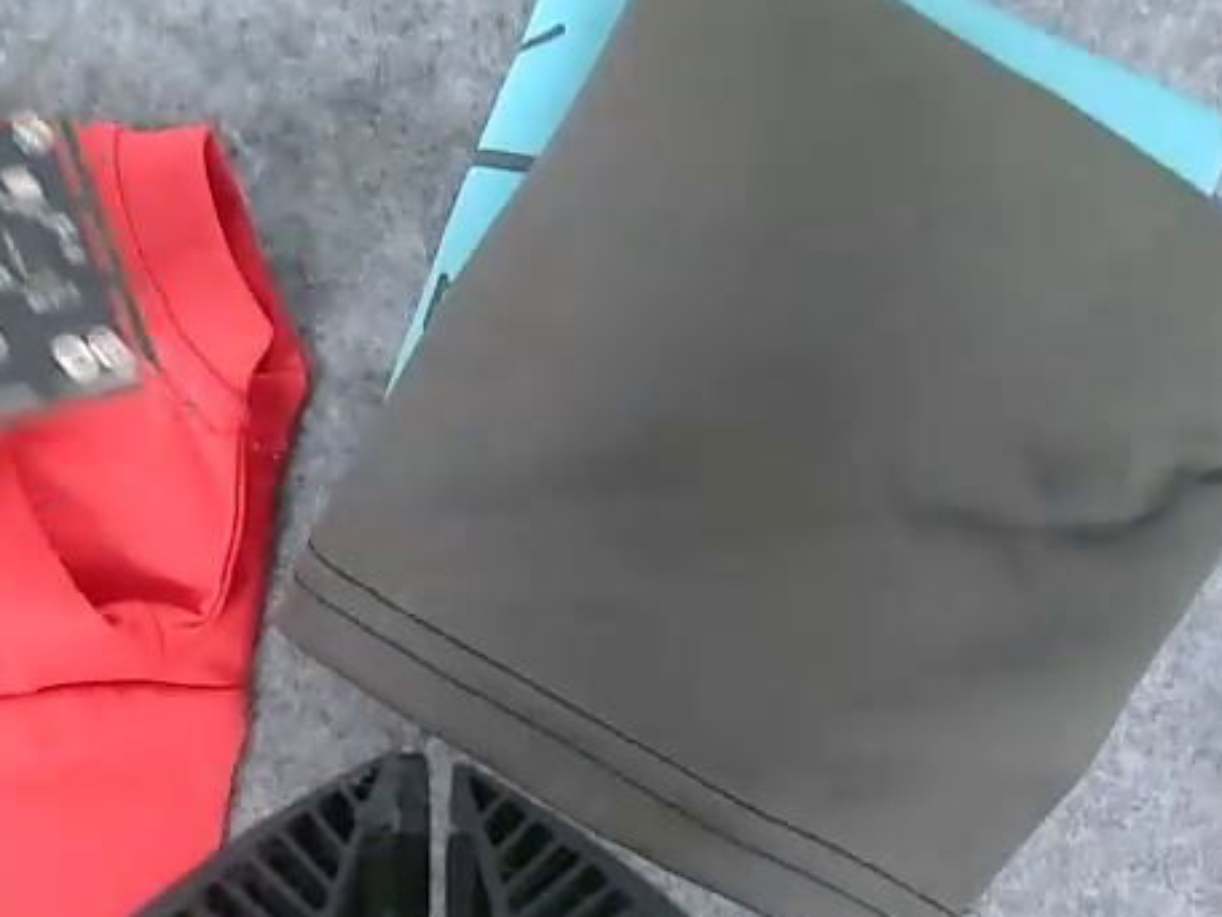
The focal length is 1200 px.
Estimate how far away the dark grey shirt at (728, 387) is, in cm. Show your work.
True size ≈ 16.9 cm
Endpoints: (440, 247), (1185, 609)
Apparent size = √((1185 − 440)² + (609 − 247)²) = 828 px
Depth = focal length × true size / apparent size = 1200 × 16.9 / 828 = 24.5 cm
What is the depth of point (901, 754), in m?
0.24
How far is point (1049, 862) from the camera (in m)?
0.31
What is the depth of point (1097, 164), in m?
0.24
